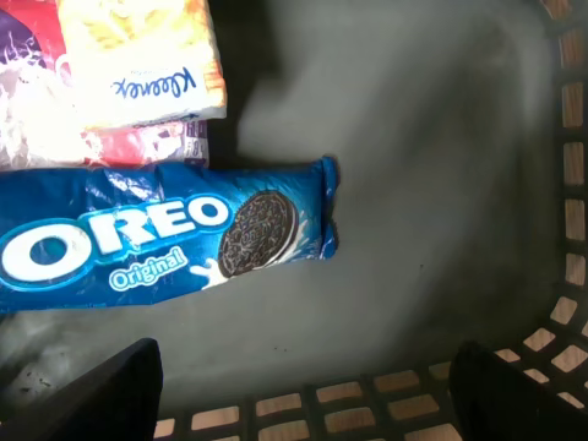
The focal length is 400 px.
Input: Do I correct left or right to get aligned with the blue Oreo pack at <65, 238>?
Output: left
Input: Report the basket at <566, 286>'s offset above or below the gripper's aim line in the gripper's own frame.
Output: 8.0 centimeters down
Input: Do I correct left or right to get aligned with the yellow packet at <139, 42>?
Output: left
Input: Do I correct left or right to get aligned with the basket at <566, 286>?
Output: right
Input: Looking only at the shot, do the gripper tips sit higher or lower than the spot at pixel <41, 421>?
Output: higher
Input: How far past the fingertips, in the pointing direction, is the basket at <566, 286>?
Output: about 14.3 centimeters
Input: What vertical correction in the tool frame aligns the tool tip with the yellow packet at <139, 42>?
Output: 6.8 centimeters up
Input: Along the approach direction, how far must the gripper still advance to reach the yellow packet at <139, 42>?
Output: about 8.2 centimeters
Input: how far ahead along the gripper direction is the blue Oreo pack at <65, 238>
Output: about 6.3 centimeters
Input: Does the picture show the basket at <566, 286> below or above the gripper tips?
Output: above
